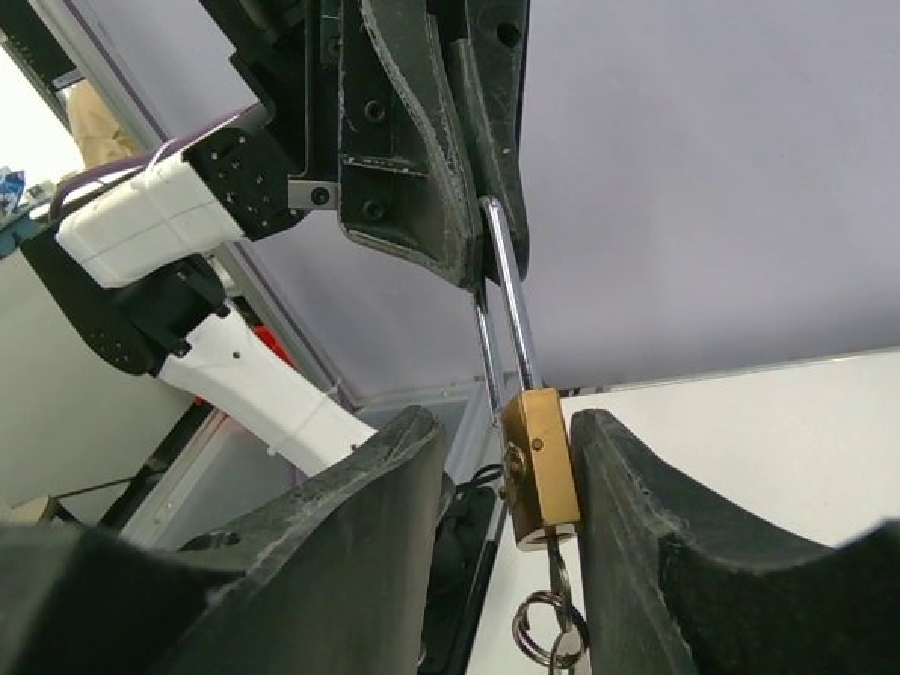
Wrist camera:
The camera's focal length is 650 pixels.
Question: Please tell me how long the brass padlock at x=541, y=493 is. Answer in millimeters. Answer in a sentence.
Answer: Taking its longest dimension, the brass padlock at x=541, y=493 measures about 27 millimeters.

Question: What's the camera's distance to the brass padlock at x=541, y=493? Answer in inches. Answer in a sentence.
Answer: The camera is separated from the brass padlock at x=541, y=493 by 4.7 inches.

